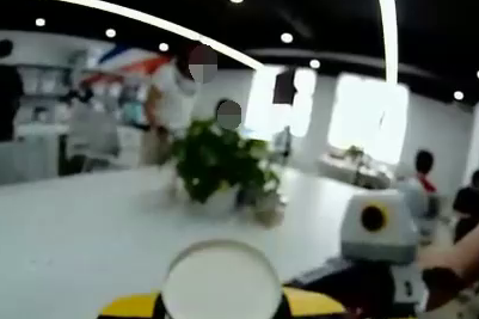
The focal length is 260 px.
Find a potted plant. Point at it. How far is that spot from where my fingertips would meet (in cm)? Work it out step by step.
Where the fingertips would meet: at (210, 283), depth ≈ 12.4 cm
Potted plant: at (221, 166), depth ≈ 77.0 cm
Forward = object depth − fingertip depth = 77.0 − 12.4 = 64.6 cm
Right of the fingertips ≈ 2.1 cm
Down from the fingertips ≈ -10.6 cm
Straight-line distance = √(forward² + right² + down²) = √(64.6² + 2.1² + (-10.6)²) = 65.5 cm
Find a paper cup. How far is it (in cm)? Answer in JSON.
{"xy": [221, 292], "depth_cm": 10.2}
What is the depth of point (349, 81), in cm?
446.4
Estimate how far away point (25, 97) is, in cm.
341.0
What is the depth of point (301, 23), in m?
3.40
